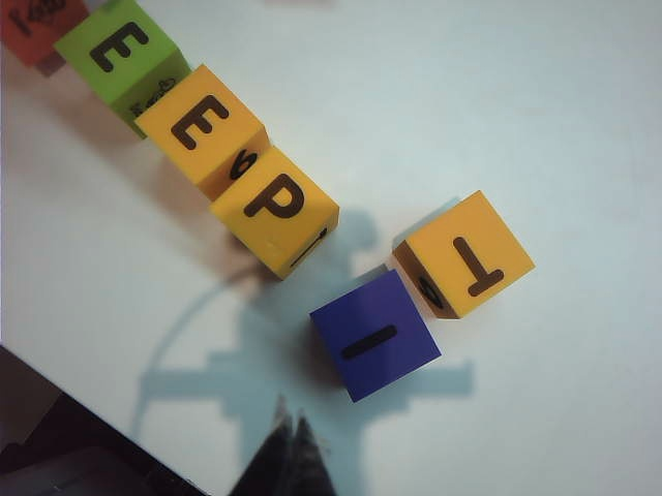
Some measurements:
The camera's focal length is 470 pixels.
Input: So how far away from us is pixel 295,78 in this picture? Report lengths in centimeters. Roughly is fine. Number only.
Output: 31
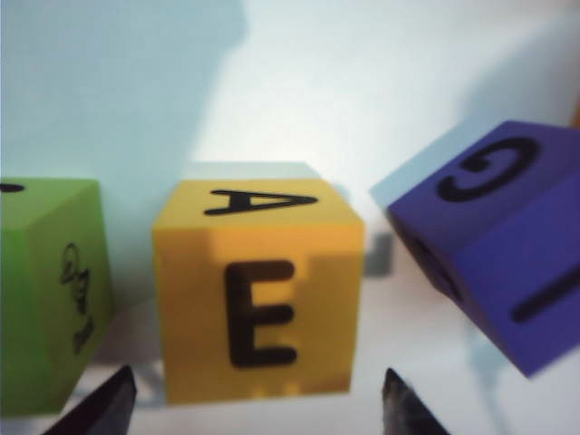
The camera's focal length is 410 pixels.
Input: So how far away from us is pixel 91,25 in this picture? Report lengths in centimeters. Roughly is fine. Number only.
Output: 12
